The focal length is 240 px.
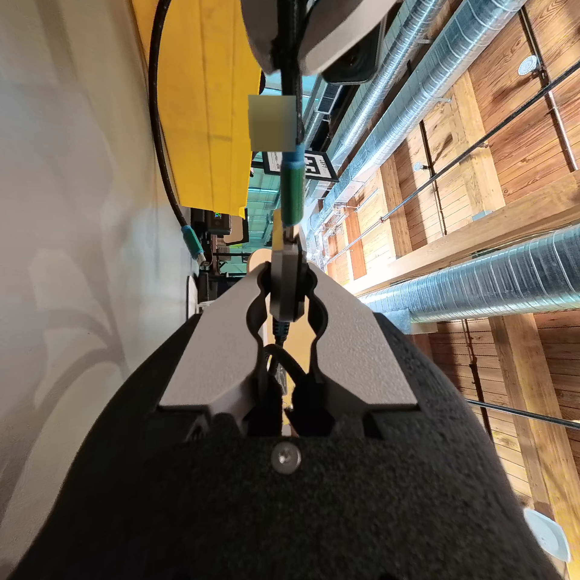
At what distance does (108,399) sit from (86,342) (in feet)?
0.136

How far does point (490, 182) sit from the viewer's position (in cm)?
244.1

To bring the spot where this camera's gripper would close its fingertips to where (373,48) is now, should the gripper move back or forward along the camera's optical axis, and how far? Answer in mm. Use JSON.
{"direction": "forward", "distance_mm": 22}

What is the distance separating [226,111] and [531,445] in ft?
9.829

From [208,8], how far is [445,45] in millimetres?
3380

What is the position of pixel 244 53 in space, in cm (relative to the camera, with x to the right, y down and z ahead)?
(-4.1, -21.3, 21.9)

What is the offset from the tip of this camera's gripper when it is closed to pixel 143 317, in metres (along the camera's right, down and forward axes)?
(-0.119, 0.038, 0.047)

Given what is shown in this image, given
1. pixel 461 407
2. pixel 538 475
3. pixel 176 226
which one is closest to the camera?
pixel 461 407

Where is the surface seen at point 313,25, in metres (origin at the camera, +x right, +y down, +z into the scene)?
(0.008, -0.088, 0.081)

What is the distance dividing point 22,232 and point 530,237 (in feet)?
9.157

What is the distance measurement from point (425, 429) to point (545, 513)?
3165 millimetres

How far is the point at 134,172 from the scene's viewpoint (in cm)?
18.7

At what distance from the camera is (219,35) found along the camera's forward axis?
0.681 ft

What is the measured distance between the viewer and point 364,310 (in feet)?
0.315

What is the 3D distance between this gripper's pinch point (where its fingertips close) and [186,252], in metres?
0.366

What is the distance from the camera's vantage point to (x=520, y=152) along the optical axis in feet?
7.525

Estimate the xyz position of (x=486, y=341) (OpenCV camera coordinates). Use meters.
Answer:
(2.135, 0.560, 2.644)

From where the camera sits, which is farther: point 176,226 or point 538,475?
point 538,475

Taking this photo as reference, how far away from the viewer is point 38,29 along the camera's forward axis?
9.0cm

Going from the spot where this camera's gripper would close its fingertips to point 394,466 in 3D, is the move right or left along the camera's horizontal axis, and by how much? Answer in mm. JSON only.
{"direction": "right", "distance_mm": 22}

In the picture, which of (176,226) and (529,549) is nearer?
(529,549)

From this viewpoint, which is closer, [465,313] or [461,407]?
[461,407]

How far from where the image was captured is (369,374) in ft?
0.232

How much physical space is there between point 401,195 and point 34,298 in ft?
14.520

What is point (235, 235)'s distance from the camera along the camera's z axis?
2.867 meters

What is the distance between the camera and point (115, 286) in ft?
0.489

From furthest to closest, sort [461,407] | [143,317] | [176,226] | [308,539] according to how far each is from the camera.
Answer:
[176,226]
[143,317]
[461,407]
[308,539]
